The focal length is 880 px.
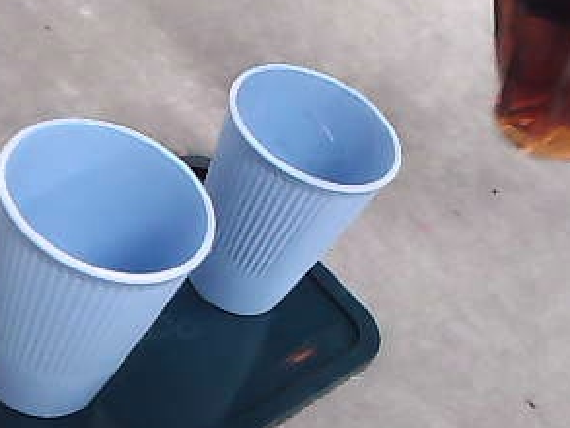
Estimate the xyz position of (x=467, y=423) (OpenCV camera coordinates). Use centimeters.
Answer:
(9.6, 11.1, 47.6)

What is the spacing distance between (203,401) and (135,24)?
0.308 metres

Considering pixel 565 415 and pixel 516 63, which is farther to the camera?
pixel 565 415

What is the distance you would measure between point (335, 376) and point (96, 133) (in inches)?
7.29

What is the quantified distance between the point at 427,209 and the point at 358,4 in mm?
244

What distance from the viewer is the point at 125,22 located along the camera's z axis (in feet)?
2.002

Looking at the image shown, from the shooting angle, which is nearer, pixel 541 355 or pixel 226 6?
pixel 541 355

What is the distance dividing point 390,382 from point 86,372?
7.49 inches

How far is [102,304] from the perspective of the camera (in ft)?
0.993

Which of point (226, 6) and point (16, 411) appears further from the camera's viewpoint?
point (226, 6)

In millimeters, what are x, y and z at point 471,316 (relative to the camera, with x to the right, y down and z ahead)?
(110, 61, 543)

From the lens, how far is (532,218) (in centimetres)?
64.7

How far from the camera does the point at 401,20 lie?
783 mm

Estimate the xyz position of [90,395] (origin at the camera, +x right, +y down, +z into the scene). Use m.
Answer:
(-0.083, 0.078, 0.368)

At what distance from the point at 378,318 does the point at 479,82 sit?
0.322 m

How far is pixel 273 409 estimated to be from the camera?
1.368ft

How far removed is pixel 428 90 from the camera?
2.347 feet

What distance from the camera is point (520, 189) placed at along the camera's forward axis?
2.186 ft

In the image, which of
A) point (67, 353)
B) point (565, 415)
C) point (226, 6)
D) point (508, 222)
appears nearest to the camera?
point (67, 353)

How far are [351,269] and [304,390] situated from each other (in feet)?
0.358

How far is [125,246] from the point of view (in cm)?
36.6

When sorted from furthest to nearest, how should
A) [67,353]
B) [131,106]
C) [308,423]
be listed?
[131,106] → [308,423] → [67,353]

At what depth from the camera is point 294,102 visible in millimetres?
440
